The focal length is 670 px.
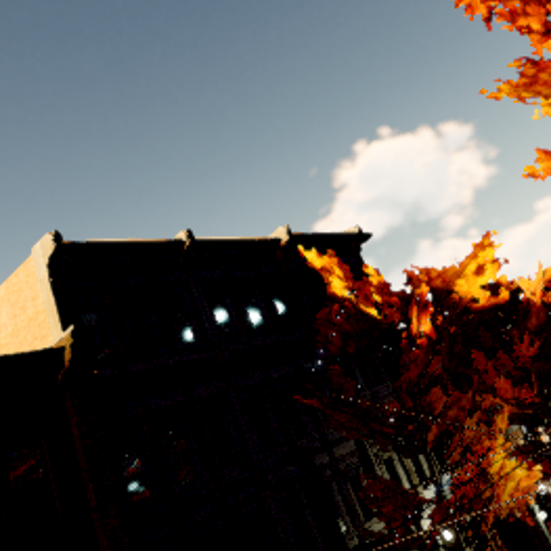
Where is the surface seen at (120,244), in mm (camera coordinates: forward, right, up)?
(20677, -4770, 1178)

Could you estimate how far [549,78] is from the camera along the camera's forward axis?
22.5 feet

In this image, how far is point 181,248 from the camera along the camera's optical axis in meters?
22.7

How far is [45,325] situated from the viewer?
19.4 meters

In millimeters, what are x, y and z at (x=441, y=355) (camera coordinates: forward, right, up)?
(20635, 4829, -2046)

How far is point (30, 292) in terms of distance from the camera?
65.3ft

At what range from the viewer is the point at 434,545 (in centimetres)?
2049

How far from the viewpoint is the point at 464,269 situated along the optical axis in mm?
19532

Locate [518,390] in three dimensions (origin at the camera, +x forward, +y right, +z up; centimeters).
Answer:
(2692, 916, -395)

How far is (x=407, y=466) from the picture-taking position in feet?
85.1

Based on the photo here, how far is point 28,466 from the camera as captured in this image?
1642cm

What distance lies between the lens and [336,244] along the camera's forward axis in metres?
29.4
